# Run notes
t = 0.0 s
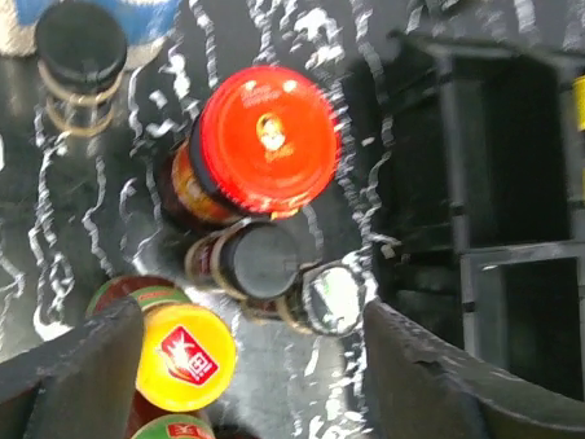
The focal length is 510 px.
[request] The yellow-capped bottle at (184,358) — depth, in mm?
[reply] Looks like 150 mm.
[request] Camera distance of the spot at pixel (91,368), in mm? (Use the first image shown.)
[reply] Around 94 mm.
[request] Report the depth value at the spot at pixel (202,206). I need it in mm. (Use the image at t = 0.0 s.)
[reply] It's about 278 mm away.
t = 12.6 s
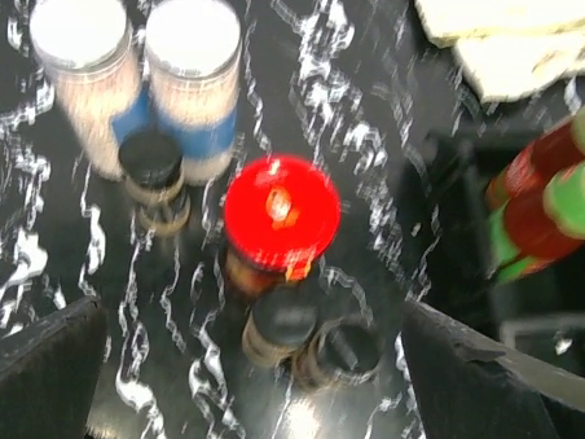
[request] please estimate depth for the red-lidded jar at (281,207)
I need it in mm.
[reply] 286 mm.
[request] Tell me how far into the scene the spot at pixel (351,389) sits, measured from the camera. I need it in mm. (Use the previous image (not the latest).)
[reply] I'd estimate 384 mm.
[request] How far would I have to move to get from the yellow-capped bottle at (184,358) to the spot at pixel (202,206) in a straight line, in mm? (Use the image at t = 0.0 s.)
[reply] ~138 mm
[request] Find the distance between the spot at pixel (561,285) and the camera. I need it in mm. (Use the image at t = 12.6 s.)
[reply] 441 mm or so.
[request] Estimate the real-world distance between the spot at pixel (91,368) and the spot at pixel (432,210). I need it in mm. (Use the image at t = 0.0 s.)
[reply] That's roughly 302 mm.
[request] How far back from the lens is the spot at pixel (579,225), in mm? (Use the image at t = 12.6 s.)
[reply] Around 309 mm.
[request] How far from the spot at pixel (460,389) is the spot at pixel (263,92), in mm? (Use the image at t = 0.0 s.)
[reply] That's roughly 174 mm.
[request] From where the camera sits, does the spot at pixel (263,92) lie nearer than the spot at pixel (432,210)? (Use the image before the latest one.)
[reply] Yes.
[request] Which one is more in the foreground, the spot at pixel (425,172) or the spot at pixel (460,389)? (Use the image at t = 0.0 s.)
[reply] The spot at pixel (460,389) is in front.
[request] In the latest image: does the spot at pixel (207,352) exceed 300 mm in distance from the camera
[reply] Yes.
